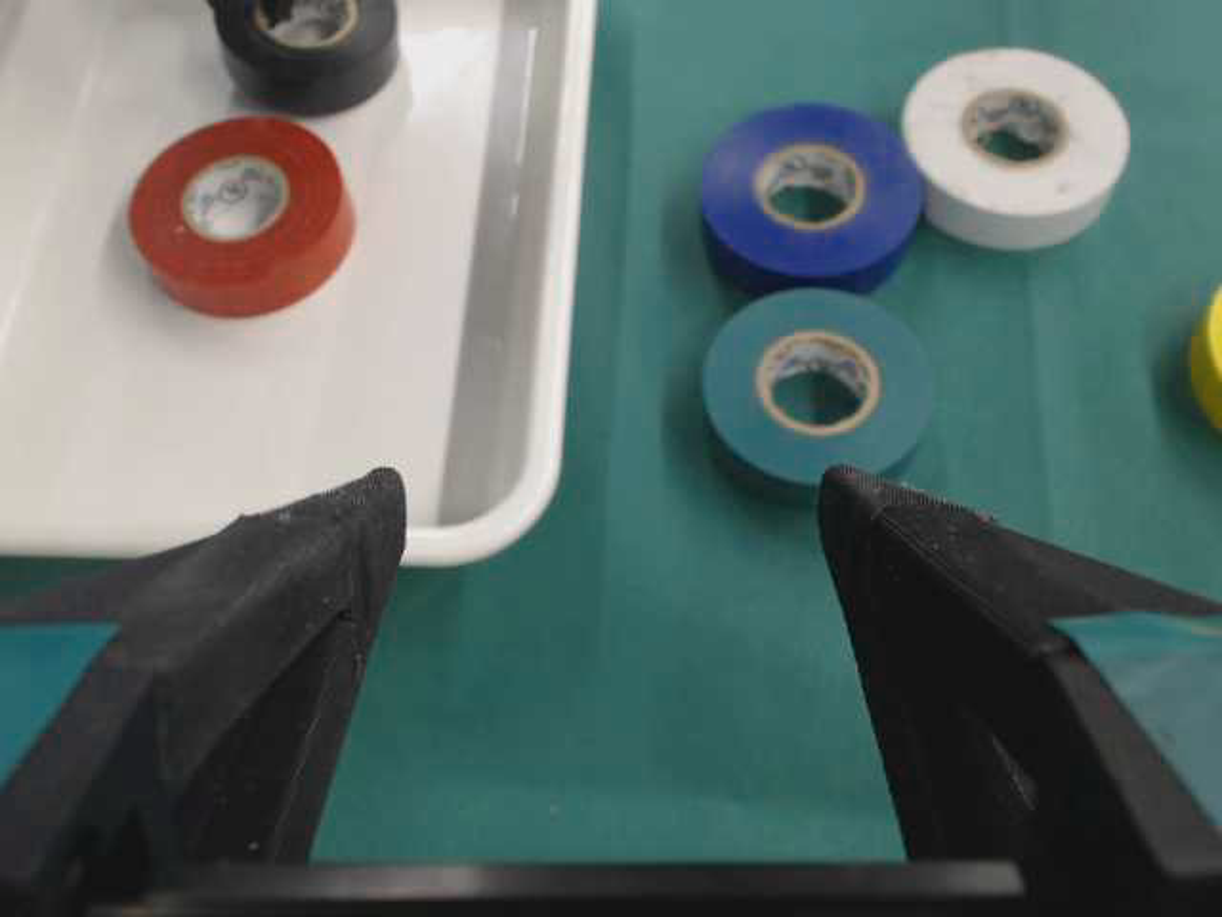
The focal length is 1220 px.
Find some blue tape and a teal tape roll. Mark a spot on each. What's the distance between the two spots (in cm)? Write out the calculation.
Blue tape: pixel (766, 253), depth ≈ 39.8 cm
Teal tape roll: pixel (825, 344), depth ≈ 38.3 cm
Gap in the image plane ≈ 3.5 cm
Depth gap = 39.8 − 38.3 = 1.5 cm
Total distance = √(gap in the image plane² + depth gap²) = √(3.5² + 1.5²) = 3.8 cm
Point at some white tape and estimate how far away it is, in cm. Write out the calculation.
Position in the image: (1016, 134)
Edge pixels: (909, 149), (1129, 149)
Span in the image = 1129 − 909 = 220 px
Actual span ≈ 7.4 cm
Distance = focal length × actual span ÷ span in the image = 1220 × 7.4 ÷ 220 = 41.0 cm
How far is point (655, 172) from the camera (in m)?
0.44
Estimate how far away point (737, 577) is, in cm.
36.4
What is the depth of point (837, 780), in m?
0.34
